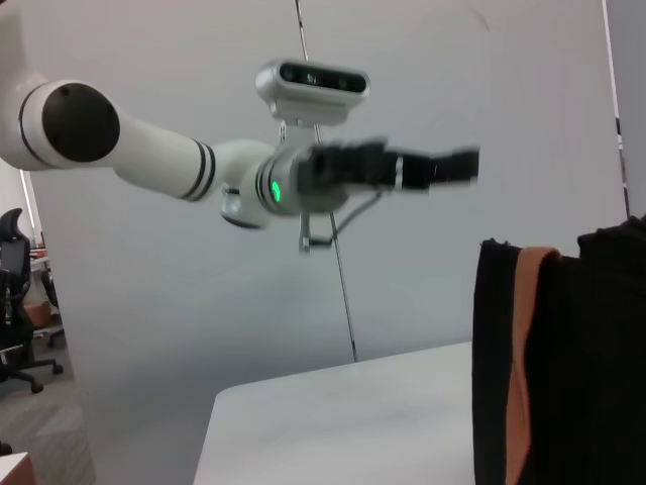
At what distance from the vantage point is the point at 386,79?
820 millimetres

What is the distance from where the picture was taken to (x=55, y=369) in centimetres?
341.0

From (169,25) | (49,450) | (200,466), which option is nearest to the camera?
(200,466)

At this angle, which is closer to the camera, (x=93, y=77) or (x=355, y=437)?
(x=355, y=437)

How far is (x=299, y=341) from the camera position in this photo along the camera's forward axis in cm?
86.1

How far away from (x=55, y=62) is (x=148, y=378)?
43.7 cm

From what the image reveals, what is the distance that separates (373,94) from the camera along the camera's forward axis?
0.82 meters

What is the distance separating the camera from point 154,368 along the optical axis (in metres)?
0.85

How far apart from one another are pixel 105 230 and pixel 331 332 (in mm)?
338

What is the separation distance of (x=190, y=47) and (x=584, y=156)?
55.1cm

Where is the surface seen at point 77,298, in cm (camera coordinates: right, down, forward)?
(-34.4, 7.4, 83.9)

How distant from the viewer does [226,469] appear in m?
0.58

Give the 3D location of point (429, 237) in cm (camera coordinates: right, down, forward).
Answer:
(13.8, -0.9, 84.9)

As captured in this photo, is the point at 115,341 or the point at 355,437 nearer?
the point at 355,437

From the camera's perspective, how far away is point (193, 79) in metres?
0.81

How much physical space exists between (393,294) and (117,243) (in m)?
0.38

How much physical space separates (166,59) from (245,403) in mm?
453

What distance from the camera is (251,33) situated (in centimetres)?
80.5

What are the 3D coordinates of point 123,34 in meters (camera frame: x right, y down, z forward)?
(-0.266, -0.270, 0.795)

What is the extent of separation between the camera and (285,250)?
33.27 inches

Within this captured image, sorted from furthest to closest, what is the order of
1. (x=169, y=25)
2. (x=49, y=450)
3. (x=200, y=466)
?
(x=49, y=450)
(x=169, y=25)
(x=200, y=466)

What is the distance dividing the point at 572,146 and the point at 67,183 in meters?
0.69

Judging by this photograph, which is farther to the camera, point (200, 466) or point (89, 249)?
point (89, 249)
